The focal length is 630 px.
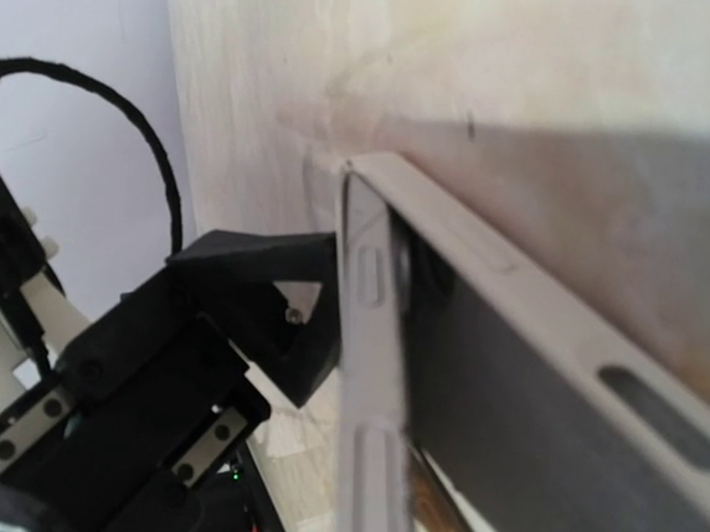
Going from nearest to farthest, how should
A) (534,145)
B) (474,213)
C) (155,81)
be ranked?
(534,145)
(474,213)
(155,81)

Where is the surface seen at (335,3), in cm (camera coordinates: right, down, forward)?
(-0.5, -7.0, 16.2)

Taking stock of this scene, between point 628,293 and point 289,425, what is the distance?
285mm

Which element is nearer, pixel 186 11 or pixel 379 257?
pixel 379 257

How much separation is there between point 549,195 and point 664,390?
3.8cm

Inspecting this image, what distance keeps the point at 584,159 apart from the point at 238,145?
0.270 m

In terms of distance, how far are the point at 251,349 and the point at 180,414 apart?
1.28 inches

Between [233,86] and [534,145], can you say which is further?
[233,86]

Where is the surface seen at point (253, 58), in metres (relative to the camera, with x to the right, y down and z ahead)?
(-0.044, -0.090, 0.265)

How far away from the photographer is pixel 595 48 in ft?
0.254

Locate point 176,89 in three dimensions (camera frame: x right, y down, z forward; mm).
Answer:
(-177, -176, 607)

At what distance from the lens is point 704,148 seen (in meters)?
0.064

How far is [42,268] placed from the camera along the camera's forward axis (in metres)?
0.193

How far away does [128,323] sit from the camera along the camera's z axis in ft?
0.637

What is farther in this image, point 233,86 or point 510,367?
point 233,86

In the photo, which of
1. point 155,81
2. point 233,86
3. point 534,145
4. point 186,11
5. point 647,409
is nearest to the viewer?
point 647,409

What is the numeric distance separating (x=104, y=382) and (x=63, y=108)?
52.0 cm

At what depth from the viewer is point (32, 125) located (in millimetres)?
603

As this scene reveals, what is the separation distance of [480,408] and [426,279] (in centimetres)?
2.6

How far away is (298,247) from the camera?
6.60 inches

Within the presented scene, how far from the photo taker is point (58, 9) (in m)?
0.583

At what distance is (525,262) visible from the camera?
0.297 feet

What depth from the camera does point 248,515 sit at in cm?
52.9
